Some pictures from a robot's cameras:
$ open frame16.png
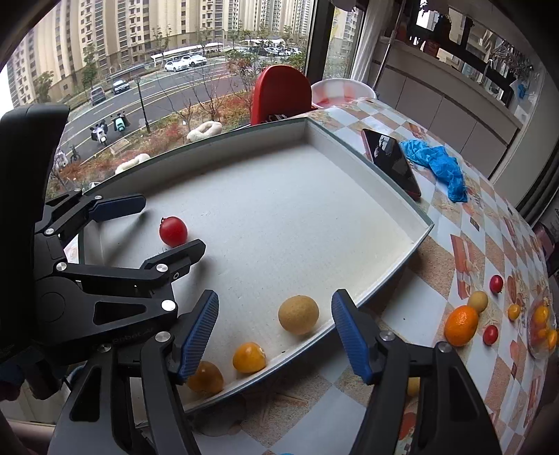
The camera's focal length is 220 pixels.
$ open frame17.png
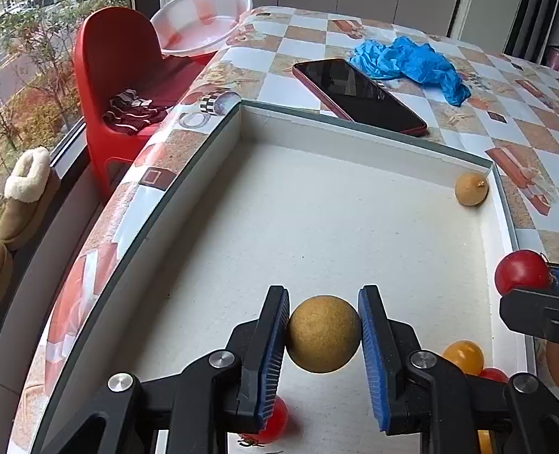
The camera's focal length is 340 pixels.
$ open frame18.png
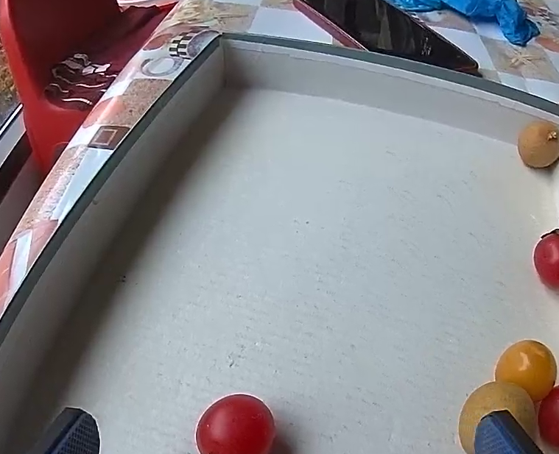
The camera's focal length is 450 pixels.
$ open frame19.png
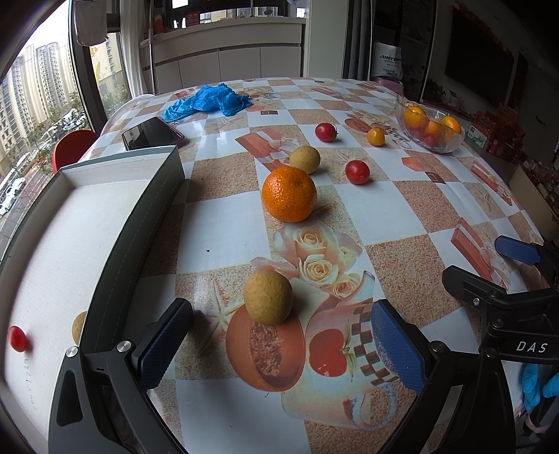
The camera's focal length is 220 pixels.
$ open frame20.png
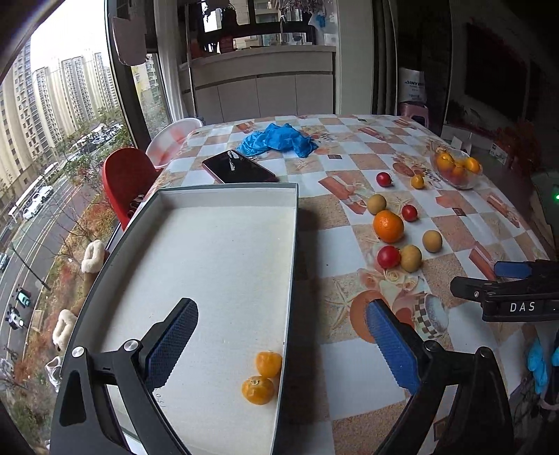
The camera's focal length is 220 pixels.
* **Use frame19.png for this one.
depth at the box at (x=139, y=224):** 11.9 cm
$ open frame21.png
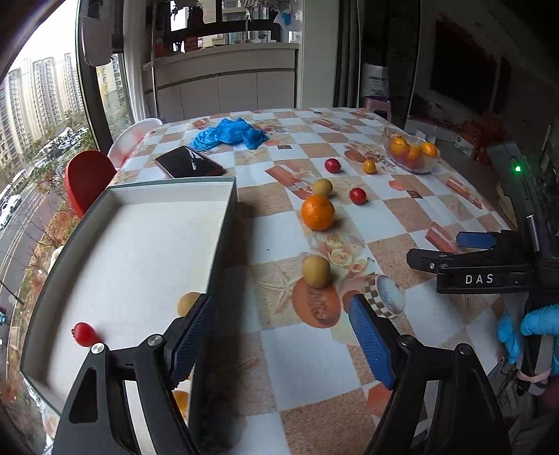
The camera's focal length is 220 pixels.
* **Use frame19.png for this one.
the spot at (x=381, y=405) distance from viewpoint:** 7.9 cm
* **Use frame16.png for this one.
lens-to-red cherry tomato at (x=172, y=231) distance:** 15.3 cm
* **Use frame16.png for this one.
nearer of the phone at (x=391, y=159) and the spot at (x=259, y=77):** The phone at (x=391, y=159)
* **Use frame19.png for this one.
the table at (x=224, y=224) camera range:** 15.2 cm
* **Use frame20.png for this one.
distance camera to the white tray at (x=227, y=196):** 27.1 cm
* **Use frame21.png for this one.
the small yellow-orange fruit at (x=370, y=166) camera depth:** 31.7 cm
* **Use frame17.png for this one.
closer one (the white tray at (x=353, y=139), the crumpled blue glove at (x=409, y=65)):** The white tray
